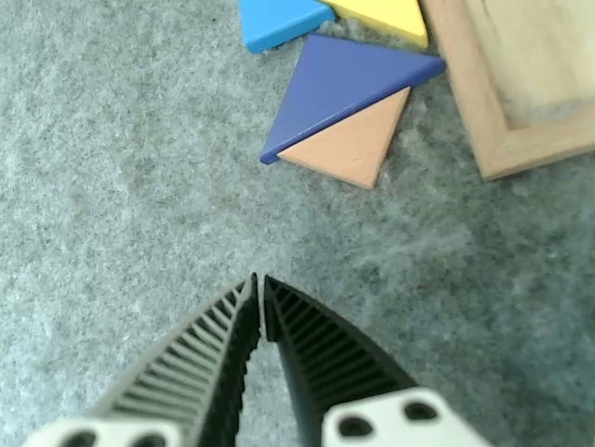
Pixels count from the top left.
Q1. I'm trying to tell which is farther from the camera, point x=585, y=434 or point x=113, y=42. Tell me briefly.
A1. It would be point x=113, y=42.

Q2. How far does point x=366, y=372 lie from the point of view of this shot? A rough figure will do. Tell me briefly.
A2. Looks like 8 cm.

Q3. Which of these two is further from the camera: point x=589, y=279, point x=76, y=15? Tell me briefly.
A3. Point x=76, y=15 is deeper.

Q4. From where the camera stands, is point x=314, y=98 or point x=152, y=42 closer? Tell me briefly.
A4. Looks like point x=314, y=98.

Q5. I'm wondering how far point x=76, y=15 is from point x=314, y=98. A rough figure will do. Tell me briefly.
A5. Somewhere around 14 cm.

